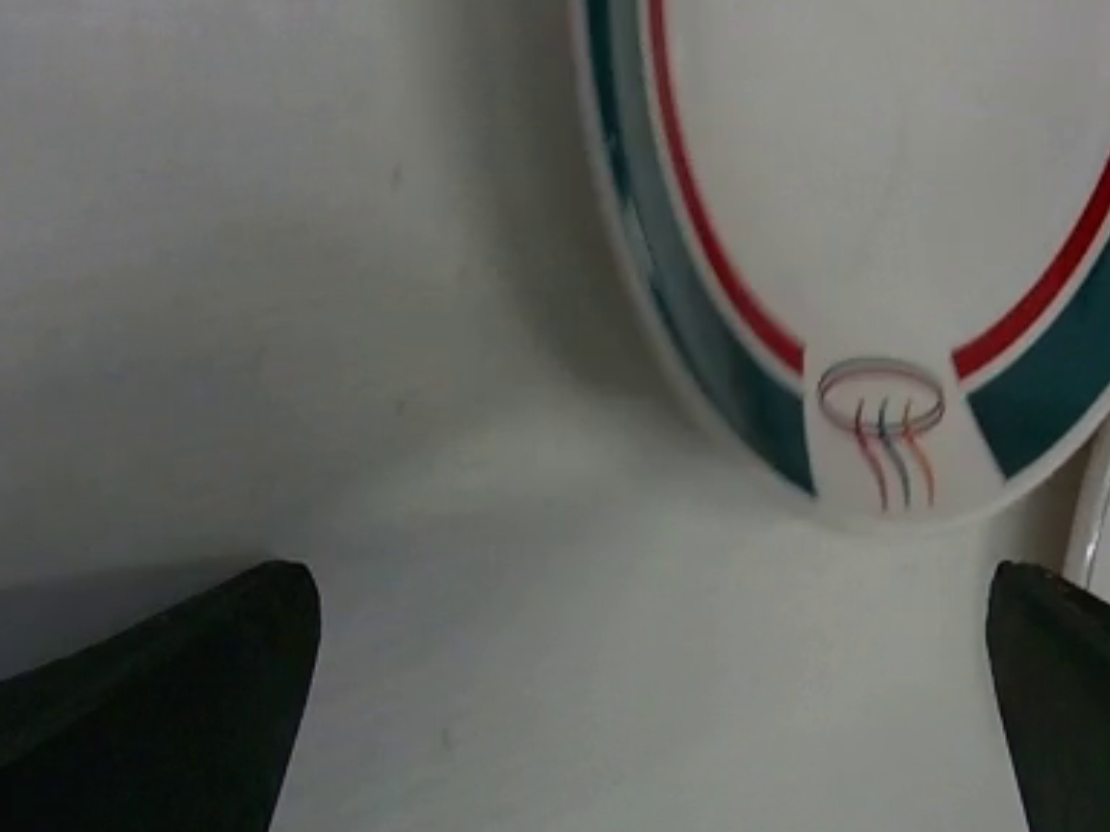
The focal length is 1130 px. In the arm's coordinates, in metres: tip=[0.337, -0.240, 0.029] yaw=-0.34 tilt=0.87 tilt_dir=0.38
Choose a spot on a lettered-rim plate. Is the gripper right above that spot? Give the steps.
Lettered-rim plate: pixel (865, 429)
Spot straight below the gripper: (524, 526)
Error right in the picture ~ 0.064 m
Error up in the picture ~ 0.004 m
Picture right, in the arm's axes = (cos(yaw), sin(yaw)) = (cos(-0.34), sin(-0.34)) = (0.943, -0.333)
Picture up, in the arm's axes = (-sin(yaw), cos(yaw)) = (0.333, 0.943)
Move = error right * picture right + error up * picture up = 0.064 * (0.943, -0.333) + 0.004 * (0.333, 0.943) = (0.062, -0.018) m
Target = tip + move = (0.337, -0.240) + (0.062, -0.018) = (0.399, -0.258) m
Length of the move = sqrt(0.062**2 + (-0.018)**2) = 0.065 m
Lined up (within 0.02 m)? 0.065 >= 0.02, so no
